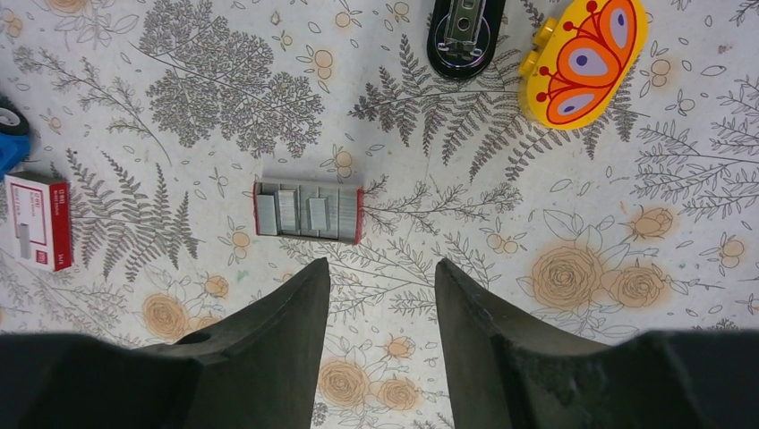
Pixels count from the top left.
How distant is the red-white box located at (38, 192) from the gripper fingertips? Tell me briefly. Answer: 27.3 centimeters.
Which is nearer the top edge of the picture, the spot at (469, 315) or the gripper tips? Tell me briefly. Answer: The gripper tips are closer to the top edge than the spot at (469, 315).
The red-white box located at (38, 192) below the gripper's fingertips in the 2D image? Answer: No.
